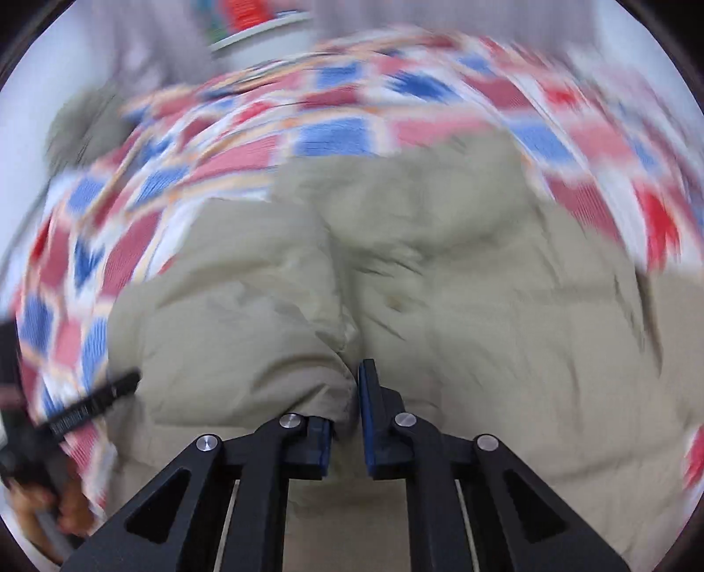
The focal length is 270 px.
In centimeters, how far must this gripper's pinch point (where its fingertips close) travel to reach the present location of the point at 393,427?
5.6

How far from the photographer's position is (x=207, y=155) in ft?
1.169

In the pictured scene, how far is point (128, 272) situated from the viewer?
29.6 cm

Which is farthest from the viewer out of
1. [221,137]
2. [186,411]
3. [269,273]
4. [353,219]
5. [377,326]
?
[221,137]

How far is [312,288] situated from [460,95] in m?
0.452

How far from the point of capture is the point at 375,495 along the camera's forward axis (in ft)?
0.439

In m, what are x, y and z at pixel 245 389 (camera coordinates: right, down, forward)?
(-0.041, 0.037, 0.102)

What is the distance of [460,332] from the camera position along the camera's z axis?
18.3 centimetres

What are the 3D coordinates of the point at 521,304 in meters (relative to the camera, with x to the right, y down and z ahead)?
(0.137, 0.003, 0.177)

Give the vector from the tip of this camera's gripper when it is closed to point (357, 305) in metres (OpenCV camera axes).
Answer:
(0.009, -0.033, 0.067)

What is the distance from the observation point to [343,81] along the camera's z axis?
1.317 feet

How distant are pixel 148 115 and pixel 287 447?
0.867 m

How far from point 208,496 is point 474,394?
166 mm

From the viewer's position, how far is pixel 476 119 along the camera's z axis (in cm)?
30.4

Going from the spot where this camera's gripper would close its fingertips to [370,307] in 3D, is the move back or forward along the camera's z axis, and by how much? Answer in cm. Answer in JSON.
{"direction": "forward", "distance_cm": 6.6}

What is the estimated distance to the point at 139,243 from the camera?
315 millimetres

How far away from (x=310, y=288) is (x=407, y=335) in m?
0.082

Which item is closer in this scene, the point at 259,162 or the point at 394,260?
the point at 394,260

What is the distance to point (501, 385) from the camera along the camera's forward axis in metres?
0.157

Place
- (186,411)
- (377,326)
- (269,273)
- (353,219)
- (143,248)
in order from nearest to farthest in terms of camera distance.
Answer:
(186,411)
(269,273)
(377,326)
(353,219)
(143,248)

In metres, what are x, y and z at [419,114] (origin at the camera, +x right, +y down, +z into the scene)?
(0.111, -0.274, 0.319)

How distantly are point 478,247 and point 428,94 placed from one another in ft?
1.069

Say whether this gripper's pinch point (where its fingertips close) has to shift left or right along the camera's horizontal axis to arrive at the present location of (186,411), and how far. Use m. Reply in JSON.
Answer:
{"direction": "left", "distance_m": 0.079}

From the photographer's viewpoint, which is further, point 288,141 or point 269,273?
point 288,141

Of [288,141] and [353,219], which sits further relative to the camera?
[288,141]

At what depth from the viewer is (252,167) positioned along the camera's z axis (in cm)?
31.9

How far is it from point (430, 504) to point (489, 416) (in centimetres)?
13.4
